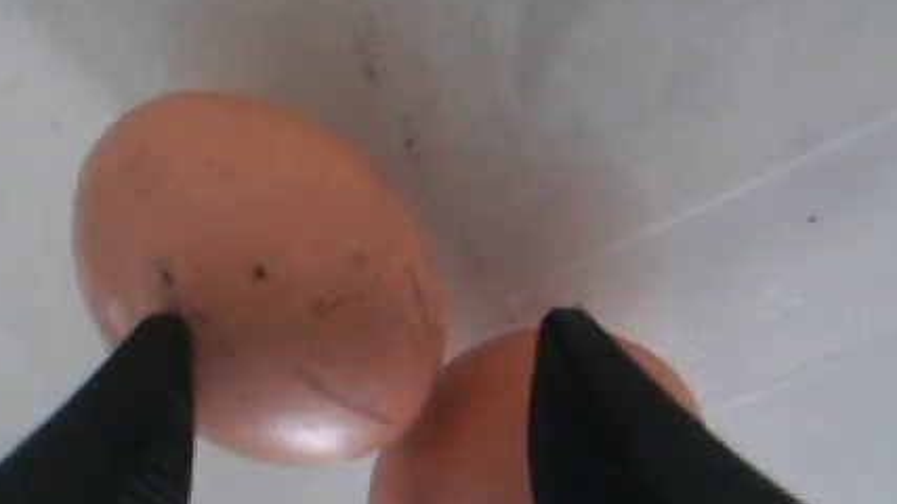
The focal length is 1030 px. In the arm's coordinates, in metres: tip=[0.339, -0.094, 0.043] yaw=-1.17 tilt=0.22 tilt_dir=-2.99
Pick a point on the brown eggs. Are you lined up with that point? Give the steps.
Brown eggs: at (255, 271)
Where the gripper would land: (361, 386)
Offset right in the picture ≈ -0.013 m
Offset up in the picture ≈ 0.013 m
Picture right, in the arm's axes = (cos(yaw), sin(yaw)) = (cos(-1.17), sin(-1.17)) = (0.390, -0.921)
Picture up, in the arm's axes = (-sin(yaw), cos(yaw)) = (0.921, 0.390)
Move = offset right × picture right + offset up × picture up = -0.013 × (0.390, -0.921) + 0.013 × (0.921, 0.390) = (0.007, 0.017) m
Goal = tip + move = (0.339, -0.094) + (0.007, 0.017) = (0.346, -0.077) m
Length of the move = √(0.007² + 0.017²) = 0.018 m
Lined up (within 0.02 m)? 0.018 < 0.02, so yes
